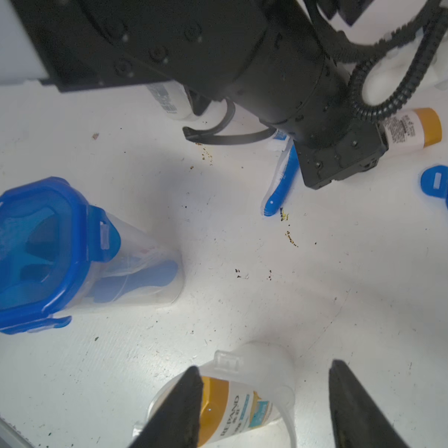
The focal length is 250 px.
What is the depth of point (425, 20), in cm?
15.0
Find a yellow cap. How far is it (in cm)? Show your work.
Pixel: (427, 115)
Opposite edges: (425, 108), (434, 143)
Apparent span = sqrt((434 - 425)^2 + (143 - 108)^2) = 36 px
Real span ≈ 3.6 cm
Distance from the camera = focal length * real span / apparent span = 250 * 3.6 / 36 = 25.0 cm
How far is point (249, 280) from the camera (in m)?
0.267
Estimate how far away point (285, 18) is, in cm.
11.8
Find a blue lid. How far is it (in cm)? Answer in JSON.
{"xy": [39, 237], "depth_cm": 14.9}
